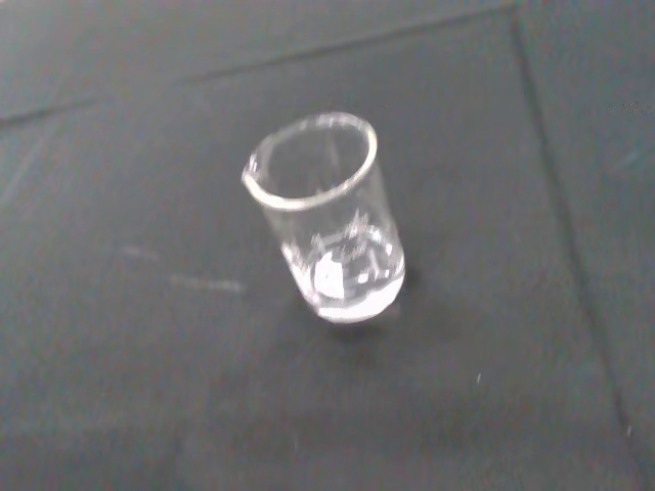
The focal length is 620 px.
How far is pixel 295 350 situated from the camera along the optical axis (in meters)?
0.362

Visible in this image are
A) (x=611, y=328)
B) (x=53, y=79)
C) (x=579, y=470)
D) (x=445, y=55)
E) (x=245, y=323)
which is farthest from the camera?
(x=53, y=79)

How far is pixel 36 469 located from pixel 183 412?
0.090m

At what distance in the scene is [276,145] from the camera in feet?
1.137

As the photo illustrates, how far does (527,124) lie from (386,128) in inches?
4.01

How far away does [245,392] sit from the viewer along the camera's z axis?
35.3 cm

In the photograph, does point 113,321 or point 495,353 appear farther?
point 113,321

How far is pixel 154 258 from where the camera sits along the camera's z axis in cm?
44.8

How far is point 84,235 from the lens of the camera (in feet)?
1.603

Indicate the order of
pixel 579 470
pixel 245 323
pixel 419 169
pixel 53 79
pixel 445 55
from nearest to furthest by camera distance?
pixel 579 470, pixel 245 323, pixel 419 169, pixel 445 55, pixel 53 79

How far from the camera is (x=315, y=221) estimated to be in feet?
1.039

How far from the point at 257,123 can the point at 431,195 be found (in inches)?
7.22

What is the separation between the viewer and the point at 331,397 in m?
0.336

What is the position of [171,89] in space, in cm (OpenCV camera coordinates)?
(-15.2, -15.1, 60.2)

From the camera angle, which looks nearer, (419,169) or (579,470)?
(579,470)

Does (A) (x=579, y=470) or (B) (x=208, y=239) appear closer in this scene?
(A) (x=579, y=470)

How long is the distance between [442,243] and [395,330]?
0.221ft

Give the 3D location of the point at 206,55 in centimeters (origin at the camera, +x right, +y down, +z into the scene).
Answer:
(-12.4, -19.1, 62.8)

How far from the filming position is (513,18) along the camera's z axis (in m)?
0.522

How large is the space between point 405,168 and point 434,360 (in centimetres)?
15.7

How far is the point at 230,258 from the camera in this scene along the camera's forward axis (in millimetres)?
427

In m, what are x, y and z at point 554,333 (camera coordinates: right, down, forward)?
(0.116, 0.045, 0.326)

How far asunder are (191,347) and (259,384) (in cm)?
5.7
